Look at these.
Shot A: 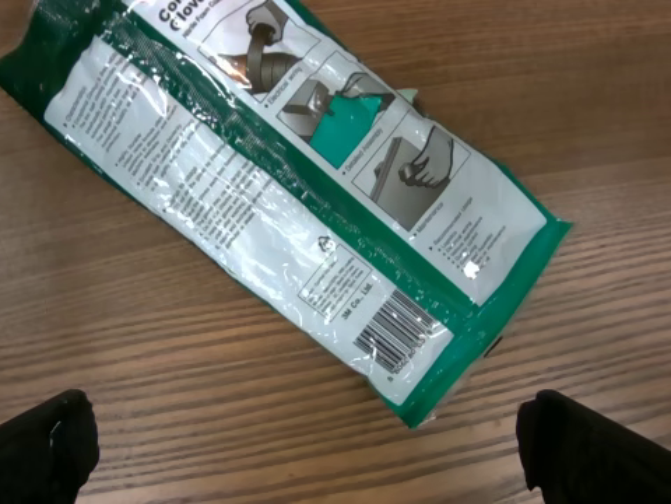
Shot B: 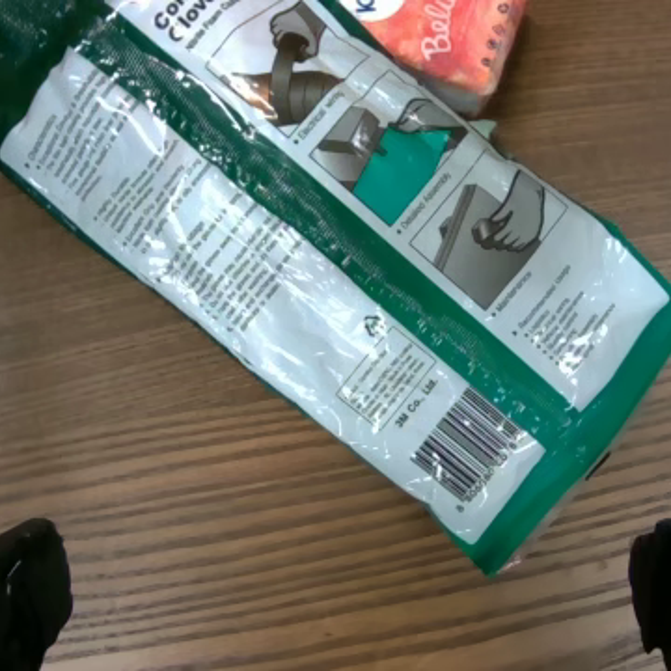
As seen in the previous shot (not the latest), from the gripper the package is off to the left.
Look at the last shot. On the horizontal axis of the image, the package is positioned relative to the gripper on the right.
